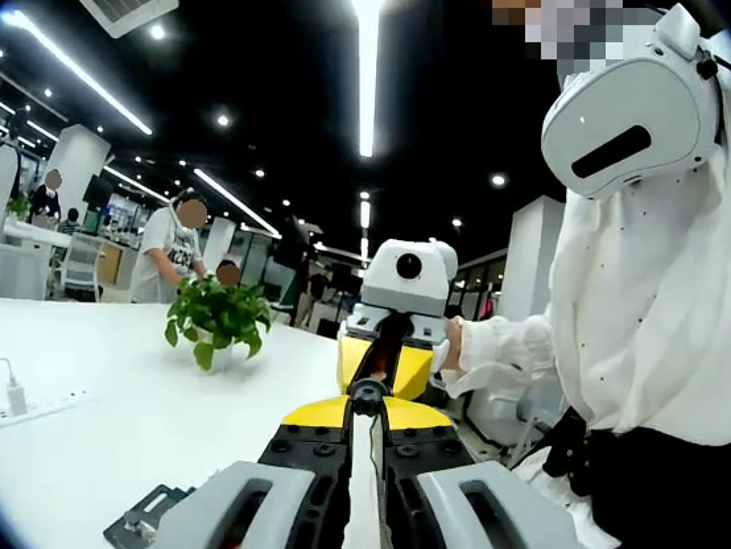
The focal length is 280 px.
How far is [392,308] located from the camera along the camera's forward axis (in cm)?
25.5

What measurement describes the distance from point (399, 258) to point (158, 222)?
1.592 m

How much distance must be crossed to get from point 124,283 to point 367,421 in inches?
176.24

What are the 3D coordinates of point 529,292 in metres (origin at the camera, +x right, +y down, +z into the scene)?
(1.718, 0.177, 2.546)

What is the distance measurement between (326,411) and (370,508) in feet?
1.407

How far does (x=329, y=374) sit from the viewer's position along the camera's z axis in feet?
3.592

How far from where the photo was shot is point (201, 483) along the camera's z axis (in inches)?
10.88

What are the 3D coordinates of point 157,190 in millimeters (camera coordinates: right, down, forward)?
(-4271, -1764, 4381)

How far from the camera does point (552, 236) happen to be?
2.582m

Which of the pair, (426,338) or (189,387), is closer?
(426,338)

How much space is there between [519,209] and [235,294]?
149.08 inches

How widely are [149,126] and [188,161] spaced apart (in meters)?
1.241

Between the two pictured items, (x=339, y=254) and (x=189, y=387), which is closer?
(x=189, y=387)

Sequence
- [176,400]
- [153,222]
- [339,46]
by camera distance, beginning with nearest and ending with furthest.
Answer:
[176,400] < [153,222] < [339,46]

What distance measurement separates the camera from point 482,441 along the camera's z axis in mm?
1942

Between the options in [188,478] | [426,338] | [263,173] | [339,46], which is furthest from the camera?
[263,173]

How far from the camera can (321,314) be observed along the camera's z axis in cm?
452.9

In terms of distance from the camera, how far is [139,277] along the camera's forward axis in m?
1.223

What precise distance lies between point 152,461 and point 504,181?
11.893 feet

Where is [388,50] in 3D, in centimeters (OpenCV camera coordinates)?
(18.6, -170.5, 161.1)

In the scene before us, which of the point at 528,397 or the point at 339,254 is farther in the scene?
the point at 339,254

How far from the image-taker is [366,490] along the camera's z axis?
0.403 meters

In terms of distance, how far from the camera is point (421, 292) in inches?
9.70
